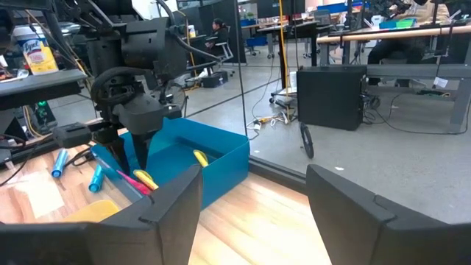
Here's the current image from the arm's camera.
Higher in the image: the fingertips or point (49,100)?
Point (49,100).
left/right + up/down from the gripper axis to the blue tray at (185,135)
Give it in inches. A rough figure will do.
Left by 5 in, down by 5 in.
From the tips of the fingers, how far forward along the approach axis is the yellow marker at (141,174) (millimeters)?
About 277 mm.
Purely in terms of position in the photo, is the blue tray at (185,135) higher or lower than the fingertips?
Higher.
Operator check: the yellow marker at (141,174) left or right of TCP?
Left.
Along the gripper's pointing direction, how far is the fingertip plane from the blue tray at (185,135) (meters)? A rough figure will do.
About 0.41 m.
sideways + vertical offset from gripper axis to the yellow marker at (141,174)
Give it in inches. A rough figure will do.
Left by 7 in, down by 6 in.
